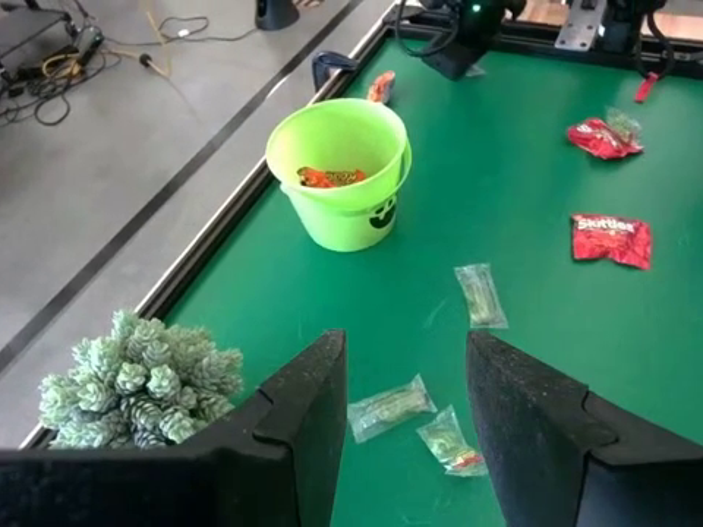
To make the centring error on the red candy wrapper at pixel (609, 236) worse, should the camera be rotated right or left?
left
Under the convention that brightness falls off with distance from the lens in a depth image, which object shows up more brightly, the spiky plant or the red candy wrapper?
the spiky plant
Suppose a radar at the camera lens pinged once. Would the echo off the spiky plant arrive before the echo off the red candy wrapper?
yes
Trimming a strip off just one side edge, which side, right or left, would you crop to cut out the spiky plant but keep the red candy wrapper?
left
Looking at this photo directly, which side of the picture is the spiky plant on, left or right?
left
